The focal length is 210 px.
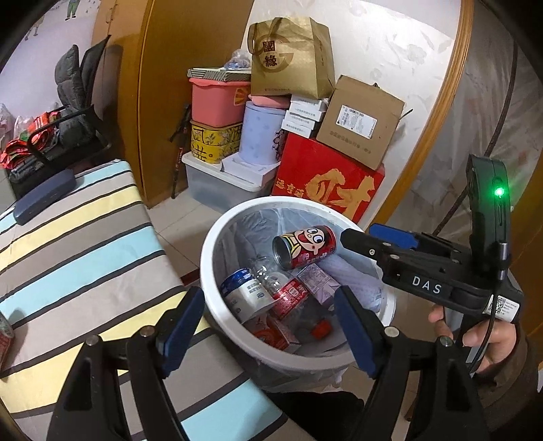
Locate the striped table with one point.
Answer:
(85,245)

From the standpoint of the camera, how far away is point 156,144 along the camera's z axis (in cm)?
72.8

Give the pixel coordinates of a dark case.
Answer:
[44, 199]

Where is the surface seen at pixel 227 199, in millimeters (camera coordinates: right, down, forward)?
(-184, -152, 917)

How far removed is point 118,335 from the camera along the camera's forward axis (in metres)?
0.134

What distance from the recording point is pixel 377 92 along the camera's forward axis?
0.467 m

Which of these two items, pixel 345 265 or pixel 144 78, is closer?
pixel 345 265

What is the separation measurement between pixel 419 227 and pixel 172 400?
1.304 meters

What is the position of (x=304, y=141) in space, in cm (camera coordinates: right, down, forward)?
(13.2, -33.1, 69.2)

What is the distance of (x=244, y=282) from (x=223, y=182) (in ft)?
2.226

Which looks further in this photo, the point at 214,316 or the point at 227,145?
the point at 227,145

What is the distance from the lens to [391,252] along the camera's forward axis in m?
0.131

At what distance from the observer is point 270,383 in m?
0.207

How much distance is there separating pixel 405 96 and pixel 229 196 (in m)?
0.851

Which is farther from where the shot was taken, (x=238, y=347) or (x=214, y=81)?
(x=214, y=81)

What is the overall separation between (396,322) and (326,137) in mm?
863

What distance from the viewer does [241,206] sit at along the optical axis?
27.1cm

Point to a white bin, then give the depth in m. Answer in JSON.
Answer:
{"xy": [210, 271], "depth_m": 0.193}

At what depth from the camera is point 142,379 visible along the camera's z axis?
0.147 ft

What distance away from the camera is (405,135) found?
61.6cm
